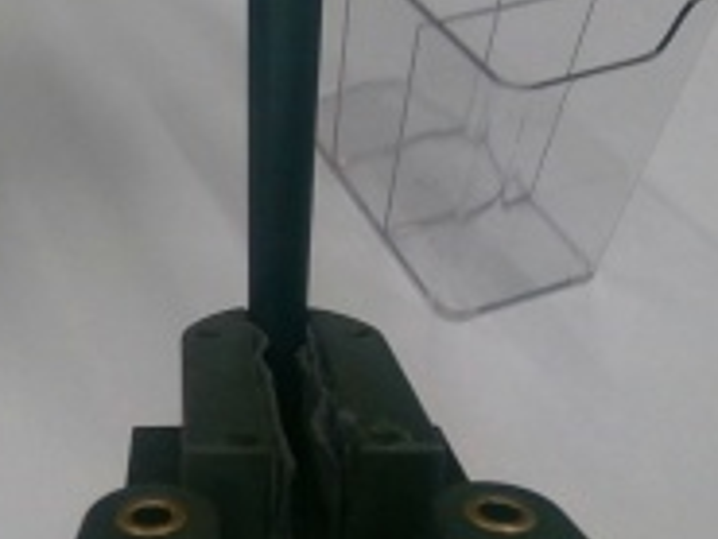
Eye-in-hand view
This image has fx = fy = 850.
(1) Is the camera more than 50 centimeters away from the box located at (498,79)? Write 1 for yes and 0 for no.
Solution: 0
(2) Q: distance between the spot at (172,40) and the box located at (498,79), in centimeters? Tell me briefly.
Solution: That's roughly 20.6 centimeters.
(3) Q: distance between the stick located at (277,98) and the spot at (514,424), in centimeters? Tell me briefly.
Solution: 19.0 centimeters or so.
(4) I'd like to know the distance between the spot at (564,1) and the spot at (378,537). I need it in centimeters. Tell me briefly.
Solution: Straight line: 22.1 centimeters.
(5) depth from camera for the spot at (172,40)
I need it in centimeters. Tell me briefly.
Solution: Looks like 37.7 centimeters.
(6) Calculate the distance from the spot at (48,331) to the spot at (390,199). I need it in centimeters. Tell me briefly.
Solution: Looks like 11.9 centimeters.
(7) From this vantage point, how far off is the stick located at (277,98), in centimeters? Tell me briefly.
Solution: The depth is 7.9 centimeters.
